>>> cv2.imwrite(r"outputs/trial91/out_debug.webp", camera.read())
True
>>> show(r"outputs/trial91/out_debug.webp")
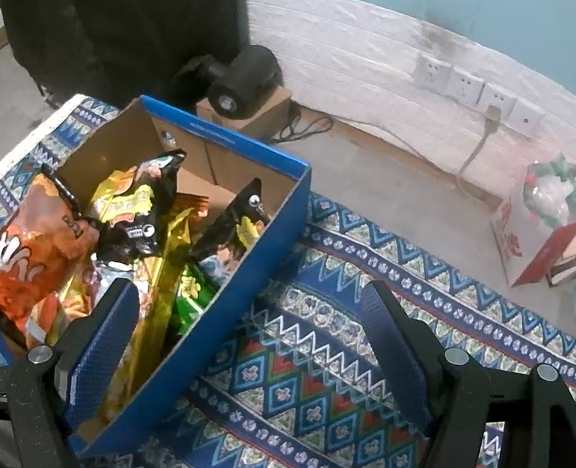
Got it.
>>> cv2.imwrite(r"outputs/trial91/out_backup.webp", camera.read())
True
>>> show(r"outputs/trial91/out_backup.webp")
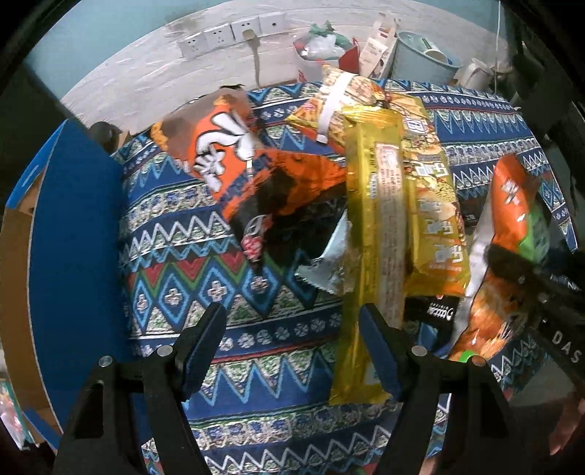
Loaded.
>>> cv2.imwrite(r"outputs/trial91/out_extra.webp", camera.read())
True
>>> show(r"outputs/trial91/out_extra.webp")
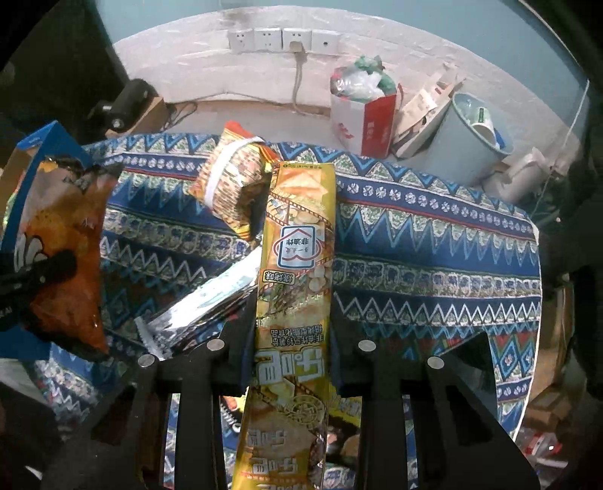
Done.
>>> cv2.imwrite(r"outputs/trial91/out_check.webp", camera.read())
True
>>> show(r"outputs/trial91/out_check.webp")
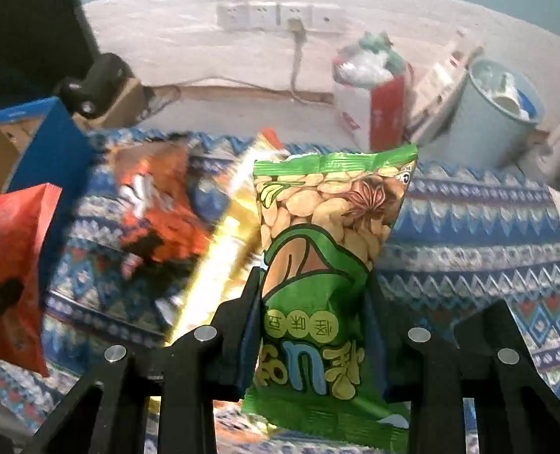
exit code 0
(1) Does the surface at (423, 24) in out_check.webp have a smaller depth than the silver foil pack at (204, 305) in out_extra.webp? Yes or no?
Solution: No
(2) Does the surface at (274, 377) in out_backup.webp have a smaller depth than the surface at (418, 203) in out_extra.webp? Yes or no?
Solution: Yes
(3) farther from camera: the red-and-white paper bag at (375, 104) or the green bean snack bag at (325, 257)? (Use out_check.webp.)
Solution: The red-and-white paper bag
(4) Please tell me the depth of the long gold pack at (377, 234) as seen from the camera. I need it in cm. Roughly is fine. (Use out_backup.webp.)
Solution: 12 centimeters
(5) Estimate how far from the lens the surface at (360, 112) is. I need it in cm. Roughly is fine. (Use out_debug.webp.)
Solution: 93 centimeters
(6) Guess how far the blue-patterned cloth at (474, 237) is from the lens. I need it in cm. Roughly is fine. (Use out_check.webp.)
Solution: 29 centimeters
